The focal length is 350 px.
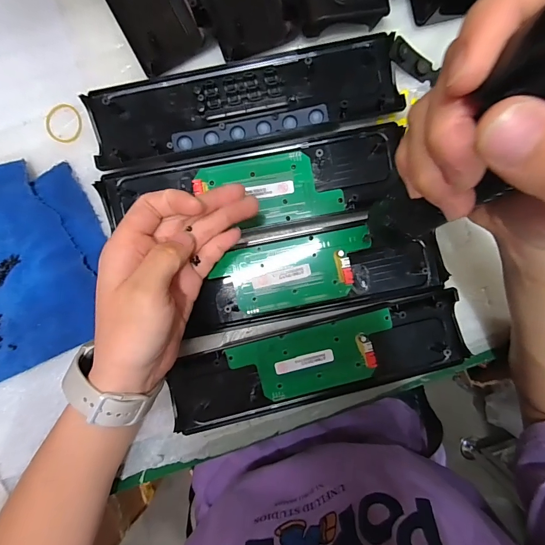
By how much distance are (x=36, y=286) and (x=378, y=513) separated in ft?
1.046

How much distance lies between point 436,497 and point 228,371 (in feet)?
0.593

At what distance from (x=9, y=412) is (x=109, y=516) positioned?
53.0 centimetres

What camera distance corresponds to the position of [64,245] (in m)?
0.304

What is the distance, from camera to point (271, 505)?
273 millimetres

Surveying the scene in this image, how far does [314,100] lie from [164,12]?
14.0cm

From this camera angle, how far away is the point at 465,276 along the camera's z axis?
0.292 metres

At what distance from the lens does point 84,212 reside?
307 millimetres

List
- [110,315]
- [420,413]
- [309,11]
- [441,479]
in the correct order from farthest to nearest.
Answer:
[420,413] > [309,11] > [441,479] > [110,315]

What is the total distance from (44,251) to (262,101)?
21.8 cm

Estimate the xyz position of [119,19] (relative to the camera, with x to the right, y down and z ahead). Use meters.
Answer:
(-0.123, -0.204, 0.306)

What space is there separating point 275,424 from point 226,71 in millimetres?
299

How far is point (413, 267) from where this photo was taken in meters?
0.291

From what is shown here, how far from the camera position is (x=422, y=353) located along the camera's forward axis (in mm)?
290

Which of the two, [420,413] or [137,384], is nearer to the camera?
[137,384]

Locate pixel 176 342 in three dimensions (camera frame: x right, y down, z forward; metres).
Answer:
(-0.066, 0.049, 0.246)

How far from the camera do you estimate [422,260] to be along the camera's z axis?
292 mm

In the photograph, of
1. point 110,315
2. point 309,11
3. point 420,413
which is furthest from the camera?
point 420,413

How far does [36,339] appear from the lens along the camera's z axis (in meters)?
0.303

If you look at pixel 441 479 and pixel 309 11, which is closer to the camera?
pixel 441 479

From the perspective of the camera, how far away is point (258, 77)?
0.977 feet

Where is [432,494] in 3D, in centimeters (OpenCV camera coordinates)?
(11.6, 15.9, 23.8)

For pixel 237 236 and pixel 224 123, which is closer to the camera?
pixel 237 236
